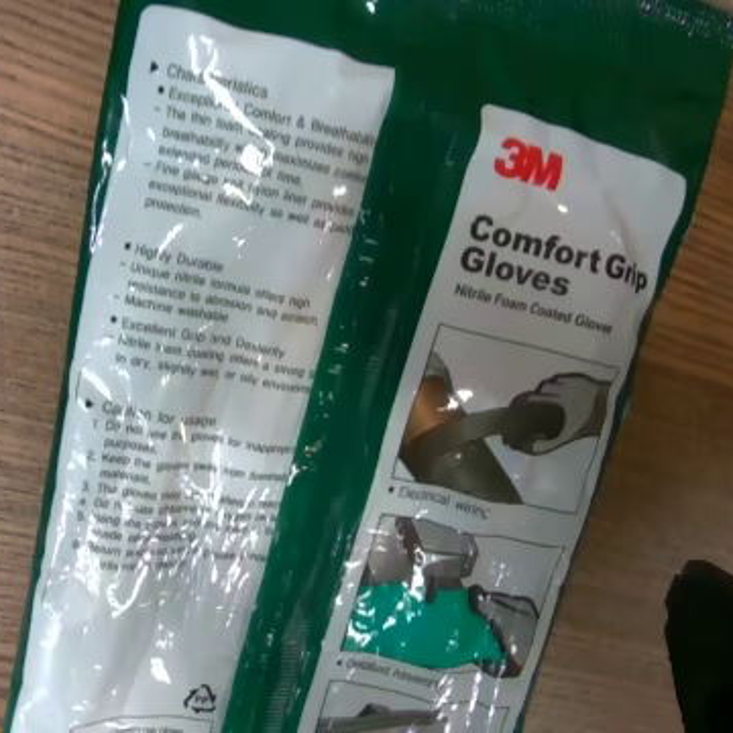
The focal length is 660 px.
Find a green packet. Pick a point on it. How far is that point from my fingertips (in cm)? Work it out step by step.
Where the fingertips would meet: at (326, 601), depth ~ 9.5 cm
Green packet: at (396, 176), depth ~ 13.9 cm
Ahead = object depth - fingertip depth = 13.9 - 9.5 = 4.4 cm
Right of the fingertips ~ 1.4 cm
Down from the fingertips ~ -7.4 cm
Distance = sqrt(ahead**2 + right**2 + down**2) = sqrt(4.4**2 + 1.4**2 + (-7.4)**2) = 8.7 cm
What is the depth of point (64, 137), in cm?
14.2
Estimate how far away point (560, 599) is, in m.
0.18
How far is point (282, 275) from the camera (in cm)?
14.0
